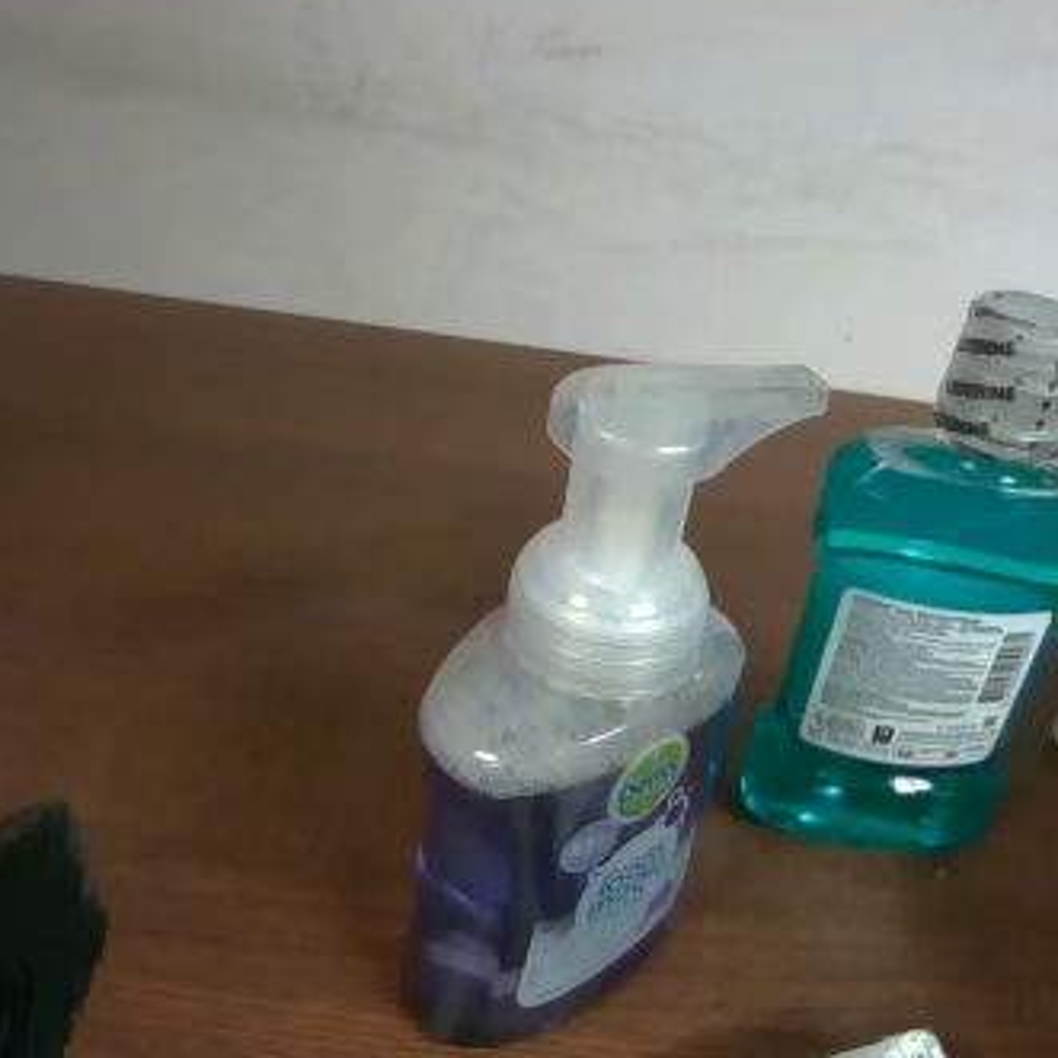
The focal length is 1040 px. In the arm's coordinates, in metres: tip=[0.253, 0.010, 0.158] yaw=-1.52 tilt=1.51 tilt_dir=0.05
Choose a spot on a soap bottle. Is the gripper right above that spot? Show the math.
Soap bottle: pixel (576, 717)
Where the gripper would land: below the image
Gap right in the image ≈ 0.005 m
Gap up in the image ≈ 0.089 m
Image right, in the arm's axes = (cos(yaw), sin(yaw)) = (cos(-1.52), sin(-1.52)) = (0.051, -0.999)
Image up, in the arm's axes = (-sin(yaw), cos(yaw)) = (0.999, 0.051)
Move = gap right * image right + gap up * image up = 0.005 * (0.051, -0.999) + 0.089 * (0.999, 0.051) = (0.089, 0.000) m
Goal = tip + move = (0.253, 0.010) + (0.089, 0.000) = (0.342, 0.010) m
Distance to move = sqrt(0.089^2 + 0.000^2) = 0.089 m
Lined up (within 0.02 m)? 0.089 >= 0.02, so no
